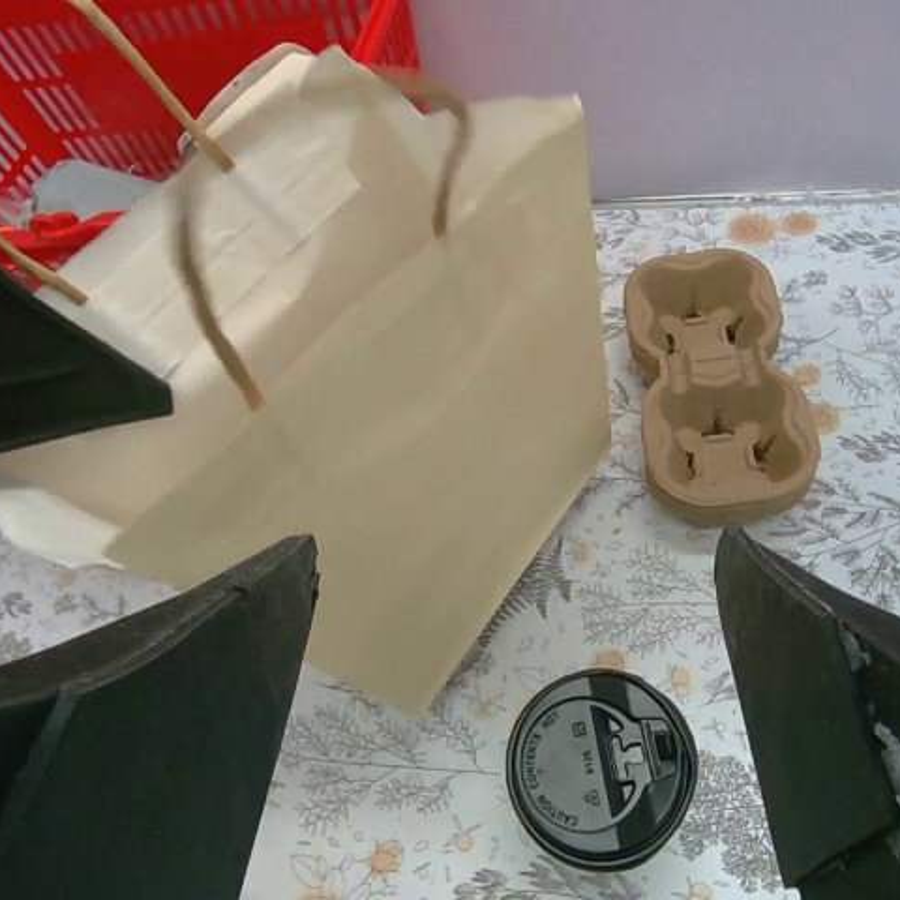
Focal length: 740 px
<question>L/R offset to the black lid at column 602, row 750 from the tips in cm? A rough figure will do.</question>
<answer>right: 4</answer>
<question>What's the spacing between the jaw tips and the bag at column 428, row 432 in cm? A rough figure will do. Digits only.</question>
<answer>19</answer>
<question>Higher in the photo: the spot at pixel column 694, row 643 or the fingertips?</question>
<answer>The fingertips.</answer>
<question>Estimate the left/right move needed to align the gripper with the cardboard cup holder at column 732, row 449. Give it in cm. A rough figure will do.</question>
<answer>right: 14</answer>
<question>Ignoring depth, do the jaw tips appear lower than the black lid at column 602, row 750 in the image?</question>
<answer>No.</answer>
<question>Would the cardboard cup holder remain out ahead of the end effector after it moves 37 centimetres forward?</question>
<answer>No.</answer>
